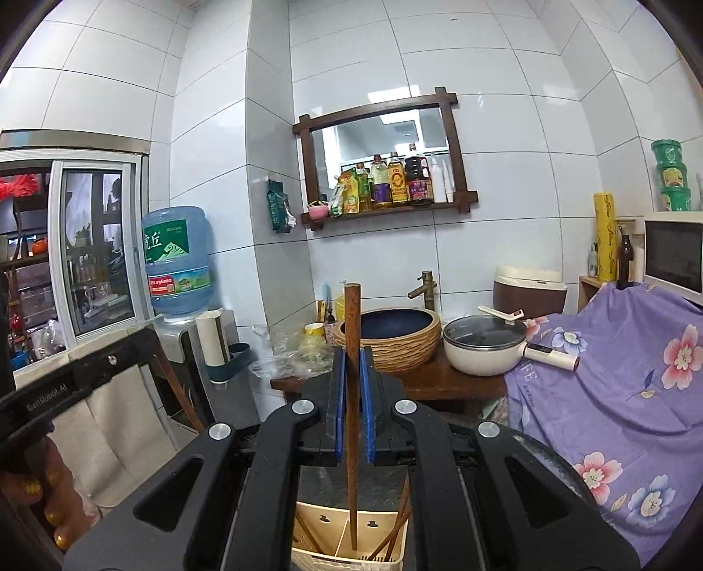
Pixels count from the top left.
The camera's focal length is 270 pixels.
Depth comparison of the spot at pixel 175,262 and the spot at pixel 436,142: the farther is the spot at pixel 436,142.
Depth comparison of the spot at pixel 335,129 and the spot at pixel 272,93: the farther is the spot at pixel 335,129.
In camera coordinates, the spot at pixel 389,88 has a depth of 1027 mm.
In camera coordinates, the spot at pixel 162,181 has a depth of 981 mm.
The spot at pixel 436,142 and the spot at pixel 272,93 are 782 mm apart.
